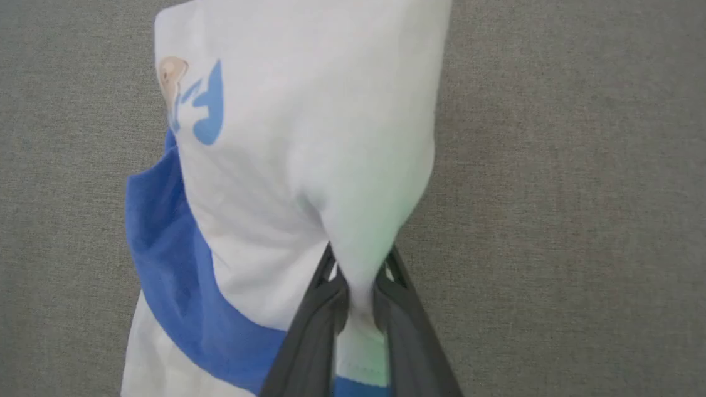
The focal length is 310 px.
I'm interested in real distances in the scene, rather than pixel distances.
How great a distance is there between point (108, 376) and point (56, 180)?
124 millimetres

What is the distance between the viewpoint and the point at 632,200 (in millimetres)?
176

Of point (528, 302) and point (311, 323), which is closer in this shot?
point (311, 323)

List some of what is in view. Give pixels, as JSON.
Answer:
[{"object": "T-shirt", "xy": [313, 101]}]

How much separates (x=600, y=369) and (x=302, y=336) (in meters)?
0.177

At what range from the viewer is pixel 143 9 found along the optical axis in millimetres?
234

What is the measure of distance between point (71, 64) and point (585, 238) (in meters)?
0.360

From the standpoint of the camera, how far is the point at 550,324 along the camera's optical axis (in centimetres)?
16.0

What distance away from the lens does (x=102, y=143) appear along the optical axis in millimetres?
196

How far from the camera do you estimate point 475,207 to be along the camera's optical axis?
17.5 cm

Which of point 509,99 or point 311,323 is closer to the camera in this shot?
point 311,323

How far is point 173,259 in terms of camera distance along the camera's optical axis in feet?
0.484

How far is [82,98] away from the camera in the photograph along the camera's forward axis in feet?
0.681

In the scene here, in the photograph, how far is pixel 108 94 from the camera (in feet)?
0.677

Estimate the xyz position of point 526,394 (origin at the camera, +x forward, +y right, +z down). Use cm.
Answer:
(15.3, 8.9, 10.1)

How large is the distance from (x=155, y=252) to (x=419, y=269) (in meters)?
0.133

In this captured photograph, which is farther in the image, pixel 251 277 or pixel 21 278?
pixel 21 278

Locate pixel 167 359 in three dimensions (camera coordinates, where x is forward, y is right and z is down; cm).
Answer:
(15.8, -9.6, 8.3)
